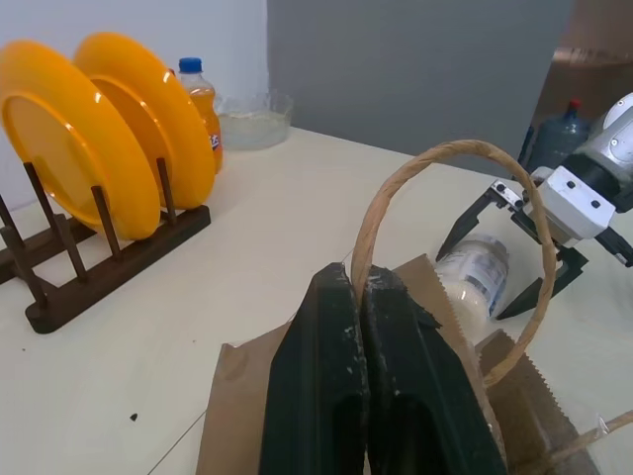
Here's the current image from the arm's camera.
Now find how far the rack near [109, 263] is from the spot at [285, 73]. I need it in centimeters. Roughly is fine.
56 centimetres
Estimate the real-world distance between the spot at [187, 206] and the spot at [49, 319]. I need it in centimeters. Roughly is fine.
17 centimetres
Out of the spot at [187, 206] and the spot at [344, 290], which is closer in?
The spot at [344, 290]
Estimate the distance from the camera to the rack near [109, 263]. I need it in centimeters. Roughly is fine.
38 centimetres
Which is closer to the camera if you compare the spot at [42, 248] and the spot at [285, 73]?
The spot at [42, 248]
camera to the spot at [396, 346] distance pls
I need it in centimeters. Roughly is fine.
6 centimetres
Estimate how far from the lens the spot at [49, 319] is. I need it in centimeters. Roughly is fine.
32 centimetres
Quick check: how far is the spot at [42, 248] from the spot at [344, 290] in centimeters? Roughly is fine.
43 centimetres
